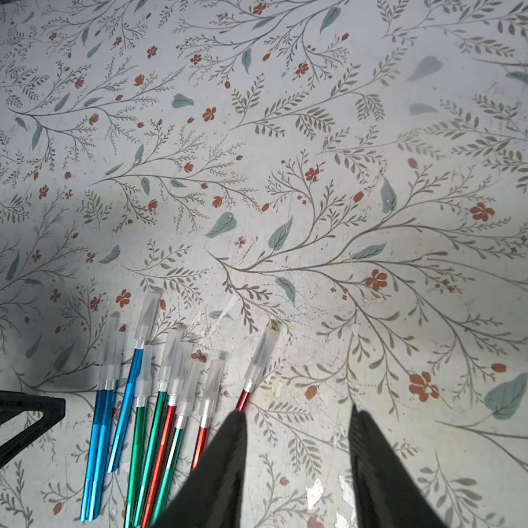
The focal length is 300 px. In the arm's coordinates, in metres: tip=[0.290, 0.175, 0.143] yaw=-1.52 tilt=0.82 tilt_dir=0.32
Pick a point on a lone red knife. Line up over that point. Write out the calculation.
Lone red knife: at (243, 400)
Spot straight below the gripper: (352, 391)
Offset right in the picture ≈ -0.084 m
Offset up in the picture ≈ -0.008 m
Picture right, in the arm's axes = (cos(yaw), sin(yaw)) = (cos(-1.52), sin(-1.52)) = (0.051, -0.999)
Picture up, in the arm's axes = (-sin(yaw), cos(yaw)) = (0.999, 0.051)
Move = offset right × picture right + offset up × picture up = -0.084 × (0.051, -0.999) + (-0.008) × (0.999, 0.051) = (-0.012, 0.084) m
New position = tip + move = (0.290, 0.175) + (-0.012, 0.084) = (0.278, 0.259) m
Distance to move = √((-0.012)² + 0.084²) = 0.085 m
Lined up to begin with (within 0.02 m)? 0.085 ≥ 0.02, so no
